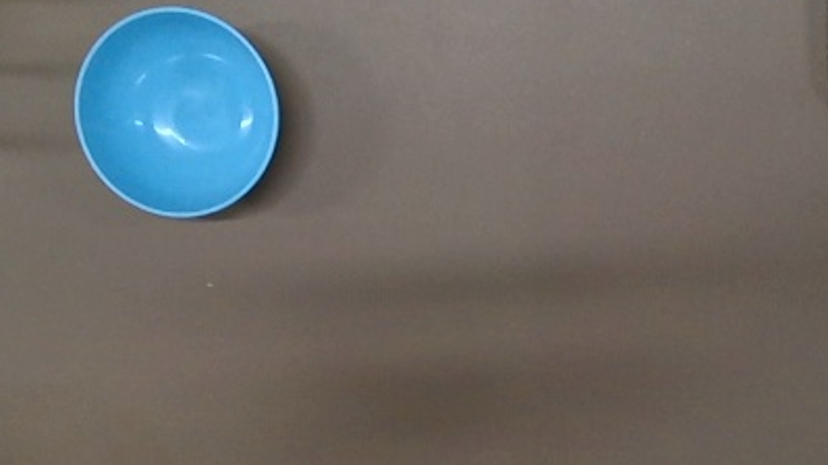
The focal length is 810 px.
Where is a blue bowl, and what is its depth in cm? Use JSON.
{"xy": [175, 90], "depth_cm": 55.2}
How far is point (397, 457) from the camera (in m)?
0.60
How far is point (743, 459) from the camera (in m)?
0.59
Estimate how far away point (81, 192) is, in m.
0.58
